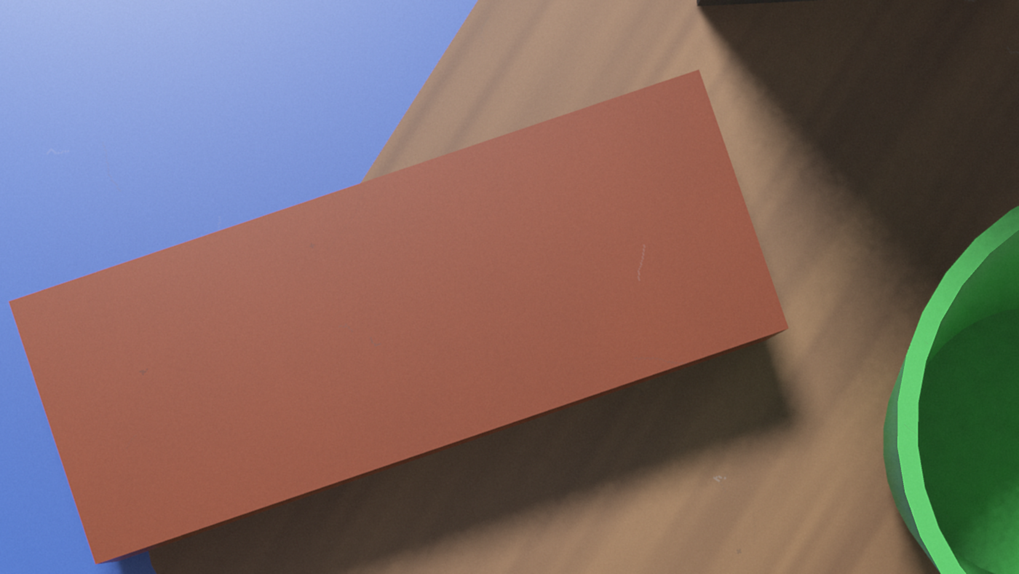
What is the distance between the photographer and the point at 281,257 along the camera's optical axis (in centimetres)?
52.1

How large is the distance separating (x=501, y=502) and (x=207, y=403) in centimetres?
6.3

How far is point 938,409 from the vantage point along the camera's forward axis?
0.554m

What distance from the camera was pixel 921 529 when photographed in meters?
0.461

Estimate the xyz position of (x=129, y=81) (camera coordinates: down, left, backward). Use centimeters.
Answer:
(-3.6, 6.8, -55.9)

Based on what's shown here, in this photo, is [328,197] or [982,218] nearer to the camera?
[328,197]

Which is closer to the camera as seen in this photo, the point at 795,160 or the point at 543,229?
the point at 543,229

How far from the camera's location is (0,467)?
1.814ft

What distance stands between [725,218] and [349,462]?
7.5 cm

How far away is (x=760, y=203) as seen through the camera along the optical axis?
56.0cm

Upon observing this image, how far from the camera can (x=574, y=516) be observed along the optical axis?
555mm

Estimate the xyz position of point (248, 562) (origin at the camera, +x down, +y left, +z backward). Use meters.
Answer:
(0.048, 0.046, -0.553)

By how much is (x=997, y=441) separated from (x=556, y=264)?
0.090 m

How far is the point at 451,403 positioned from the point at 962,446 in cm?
9.6

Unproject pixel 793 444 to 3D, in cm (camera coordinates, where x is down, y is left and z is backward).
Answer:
(2.8, -5.0, -55.7)

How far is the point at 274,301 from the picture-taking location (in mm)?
520

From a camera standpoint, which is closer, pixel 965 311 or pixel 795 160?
pixel 965 311

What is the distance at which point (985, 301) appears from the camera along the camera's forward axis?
533mm

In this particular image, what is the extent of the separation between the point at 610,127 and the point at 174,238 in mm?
85

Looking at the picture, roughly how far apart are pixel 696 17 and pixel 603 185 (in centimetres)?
5.3

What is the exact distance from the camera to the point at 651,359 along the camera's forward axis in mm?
521
